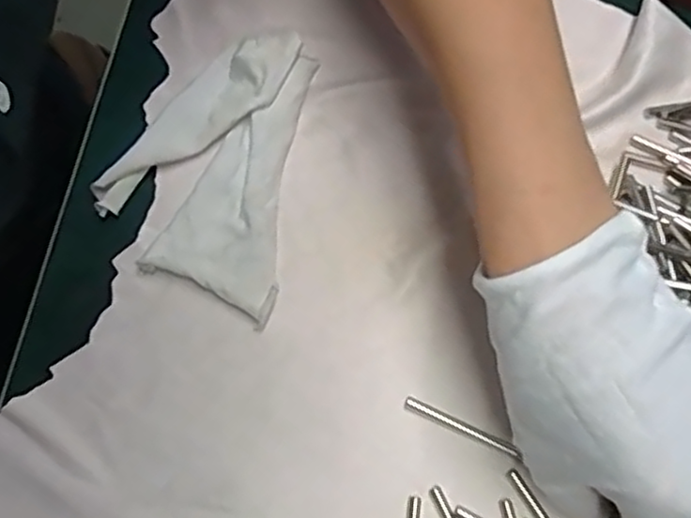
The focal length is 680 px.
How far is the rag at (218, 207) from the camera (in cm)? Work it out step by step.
Opposite edges: (293, 32), (244, 314)
Physical size ≈ 13.3 cm
Size in the image = sqrt((293 - 244)^2 + (314 - 32)^2) = 286 px
Distance from the camera = focal length * physical size / size in the image = 680 * 13.3 / 286 = 31.6 cm
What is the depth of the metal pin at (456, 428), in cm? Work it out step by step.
Opposite edges: (404, 401), (521, 455)
Physical size ≈ 5.4 cm
Size in the image = sqrt((521 - 404)^2 + (455 - 401)^2) = 129 px
Distance from the camera = focal length * physical size / size in the image = 680 * 5.4 / 129 = 28.5 cm
